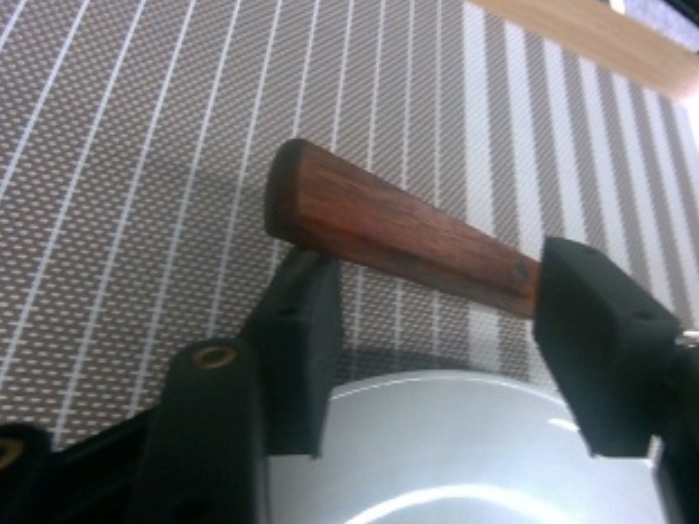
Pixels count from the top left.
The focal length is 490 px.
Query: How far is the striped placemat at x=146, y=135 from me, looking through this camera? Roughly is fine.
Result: 14cm
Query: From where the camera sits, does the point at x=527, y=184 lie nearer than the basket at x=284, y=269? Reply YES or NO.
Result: no basket visible
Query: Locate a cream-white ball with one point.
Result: not in view
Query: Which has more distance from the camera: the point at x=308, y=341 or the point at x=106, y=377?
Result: the point at x=106, y=377
